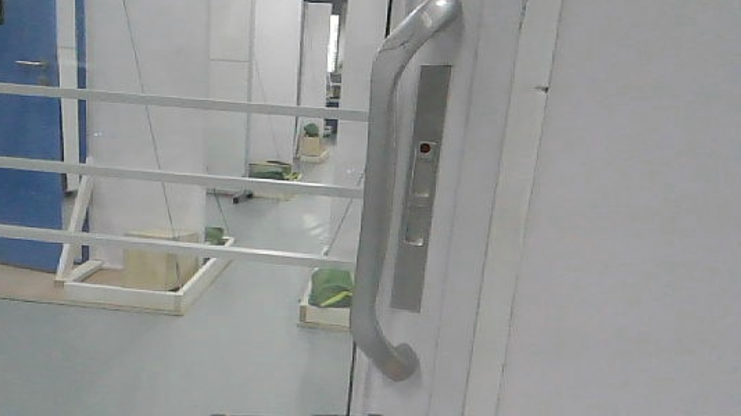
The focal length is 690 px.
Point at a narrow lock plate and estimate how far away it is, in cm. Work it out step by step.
Pixel: (419, 179)
Opposite edges: (404, 309), (435, 65)
Size in pixels = √((435 - 404)² + (309 - 65)²) = 246 px
Physical size ≈ 20.1 cm
Depth = focal length × physical size / size in pixels = 690 × 20.1 / 246 = 56.4 cm
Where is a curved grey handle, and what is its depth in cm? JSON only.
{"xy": [387, 208], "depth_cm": 54.5}
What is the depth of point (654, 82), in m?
0.53
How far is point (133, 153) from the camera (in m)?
0.62
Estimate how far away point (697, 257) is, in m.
0.57
